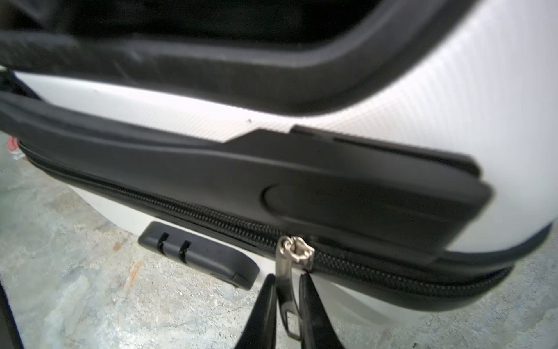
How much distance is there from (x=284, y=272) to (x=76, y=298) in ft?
0.886

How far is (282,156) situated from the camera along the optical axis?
5.3 cm

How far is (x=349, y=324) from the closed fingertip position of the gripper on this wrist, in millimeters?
163

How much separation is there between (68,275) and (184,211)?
0.247m

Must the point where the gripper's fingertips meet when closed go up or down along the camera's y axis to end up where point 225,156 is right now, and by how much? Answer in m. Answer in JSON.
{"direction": "up", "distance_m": 0.055}

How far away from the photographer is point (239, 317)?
8.06 inches

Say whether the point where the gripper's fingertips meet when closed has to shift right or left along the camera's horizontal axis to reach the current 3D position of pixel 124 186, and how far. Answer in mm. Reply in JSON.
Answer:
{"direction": "left", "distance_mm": 77}

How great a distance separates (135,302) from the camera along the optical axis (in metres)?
0.207

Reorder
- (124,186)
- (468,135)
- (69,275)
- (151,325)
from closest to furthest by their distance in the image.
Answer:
(468,135)
(124,186)
(151,325)
(69,275)

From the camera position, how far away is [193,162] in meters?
0.063

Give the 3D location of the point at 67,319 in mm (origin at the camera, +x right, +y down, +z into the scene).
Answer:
(-217, 137, 197)

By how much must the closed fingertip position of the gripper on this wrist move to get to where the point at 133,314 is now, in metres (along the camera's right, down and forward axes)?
(-0.155, 0.085, 0.106)

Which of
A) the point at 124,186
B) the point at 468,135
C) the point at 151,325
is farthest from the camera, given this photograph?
the point at 151,325

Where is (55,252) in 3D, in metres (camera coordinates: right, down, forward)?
(-0.269, 0.087, 0.231)

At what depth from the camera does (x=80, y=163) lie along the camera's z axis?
0.086m

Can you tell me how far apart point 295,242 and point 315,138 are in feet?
0.136

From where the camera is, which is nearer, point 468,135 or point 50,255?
point 468,135

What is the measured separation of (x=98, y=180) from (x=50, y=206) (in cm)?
27.3

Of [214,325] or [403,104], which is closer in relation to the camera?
[403,104]

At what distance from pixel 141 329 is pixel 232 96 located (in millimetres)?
253

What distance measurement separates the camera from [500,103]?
40mm

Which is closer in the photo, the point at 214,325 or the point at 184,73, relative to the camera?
the point at 184,73

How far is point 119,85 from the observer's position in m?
0.059

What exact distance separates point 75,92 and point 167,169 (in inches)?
1.43

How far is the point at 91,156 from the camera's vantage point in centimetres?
7.8

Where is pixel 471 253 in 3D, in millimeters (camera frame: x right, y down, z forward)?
(62, 25, 65)

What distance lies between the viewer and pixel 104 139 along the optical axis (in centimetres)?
6.8
